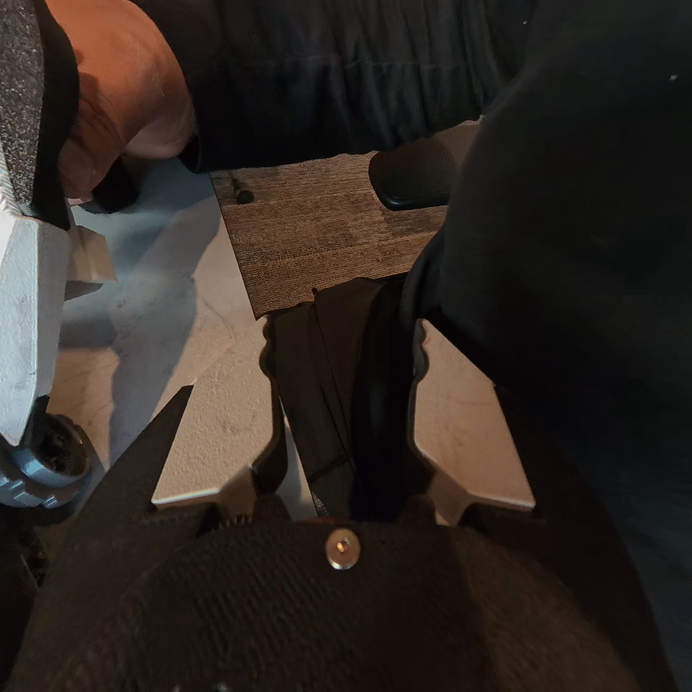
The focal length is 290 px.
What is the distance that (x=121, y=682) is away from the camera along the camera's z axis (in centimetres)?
3.7

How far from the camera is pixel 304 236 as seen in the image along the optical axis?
1.034 meters

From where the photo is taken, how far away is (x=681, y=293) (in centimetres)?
7.5

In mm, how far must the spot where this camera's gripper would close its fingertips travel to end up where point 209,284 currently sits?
83

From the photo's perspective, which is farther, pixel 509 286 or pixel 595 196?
pixel 509 286

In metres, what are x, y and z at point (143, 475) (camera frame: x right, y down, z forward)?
(-0.045, 0.029, 0.065)

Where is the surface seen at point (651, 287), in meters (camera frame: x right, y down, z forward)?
(0.082, -0.016, 0.078)

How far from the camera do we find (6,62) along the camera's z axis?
0.068m

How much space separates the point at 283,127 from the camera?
7.56 inches

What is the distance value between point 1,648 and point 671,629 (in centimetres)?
23.8

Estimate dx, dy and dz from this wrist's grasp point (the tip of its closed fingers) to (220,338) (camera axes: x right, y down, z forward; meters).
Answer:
(-0.068, 0.011, 0.006)

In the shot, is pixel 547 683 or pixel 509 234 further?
pixel 509 234

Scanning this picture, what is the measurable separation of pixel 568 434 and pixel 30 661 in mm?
135

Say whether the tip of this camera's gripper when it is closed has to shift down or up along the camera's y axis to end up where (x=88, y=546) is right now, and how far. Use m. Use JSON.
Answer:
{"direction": "down", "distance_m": 0.052}

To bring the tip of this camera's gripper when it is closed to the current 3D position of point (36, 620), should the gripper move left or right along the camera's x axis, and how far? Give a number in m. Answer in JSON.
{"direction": "left", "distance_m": 0.049}

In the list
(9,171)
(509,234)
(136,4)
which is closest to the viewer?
(9,171)

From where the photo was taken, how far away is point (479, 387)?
0.295 ft

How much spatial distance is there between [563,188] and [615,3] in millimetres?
50

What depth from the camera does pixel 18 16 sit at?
0.068 metres

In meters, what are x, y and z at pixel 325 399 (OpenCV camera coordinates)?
(-0.019, 0.050, 0.273)

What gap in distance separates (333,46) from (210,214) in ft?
0.407

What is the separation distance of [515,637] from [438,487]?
2.7cm

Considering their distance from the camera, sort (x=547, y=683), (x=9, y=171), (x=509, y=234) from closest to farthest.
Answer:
(x=547, y=683) → (x=9, y=171) → (x=509, y=234)

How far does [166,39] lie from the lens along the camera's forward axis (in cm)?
13.2

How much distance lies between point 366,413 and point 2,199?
23.8 cm

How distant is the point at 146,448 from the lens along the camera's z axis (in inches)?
2.80
